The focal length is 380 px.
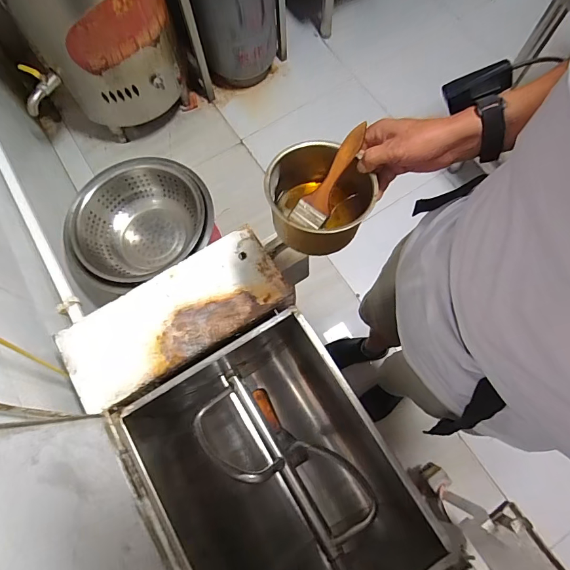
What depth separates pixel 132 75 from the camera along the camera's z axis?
1.339 meters

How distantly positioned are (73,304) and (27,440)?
435 mm

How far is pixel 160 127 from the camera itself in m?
1.647

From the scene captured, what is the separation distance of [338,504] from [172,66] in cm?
156.9

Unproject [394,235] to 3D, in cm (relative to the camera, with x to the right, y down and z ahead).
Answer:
(39.3, -17.7, 136.7)

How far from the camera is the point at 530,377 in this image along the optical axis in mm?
302

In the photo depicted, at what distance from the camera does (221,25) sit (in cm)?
138.4

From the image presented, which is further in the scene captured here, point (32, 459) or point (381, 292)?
point (381, 292)

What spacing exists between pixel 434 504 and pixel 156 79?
168.9cm

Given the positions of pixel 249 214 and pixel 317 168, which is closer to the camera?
pixel 317 168

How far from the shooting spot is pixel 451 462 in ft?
4.082

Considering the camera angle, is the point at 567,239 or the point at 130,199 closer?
the point at 567,239

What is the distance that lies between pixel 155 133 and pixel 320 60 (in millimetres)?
825

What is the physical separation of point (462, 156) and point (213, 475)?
794 millimetres

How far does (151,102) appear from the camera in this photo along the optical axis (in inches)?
58.69

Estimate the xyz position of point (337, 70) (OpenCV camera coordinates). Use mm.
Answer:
(240, -991, 1763)

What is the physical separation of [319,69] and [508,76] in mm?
1537

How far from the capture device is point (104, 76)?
4.240ft

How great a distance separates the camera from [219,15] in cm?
135.3

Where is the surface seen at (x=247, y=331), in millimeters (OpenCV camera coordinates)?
(-59, 74, 602)

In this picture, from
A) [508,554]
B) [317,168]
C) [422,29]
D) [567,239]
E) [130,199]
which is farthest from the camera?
[422,29]

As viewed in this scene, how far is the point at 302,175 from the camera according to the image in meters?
0.525

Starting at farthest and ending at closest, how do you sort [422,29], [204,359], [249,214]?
[422,29] → [249,214] → [204,359]
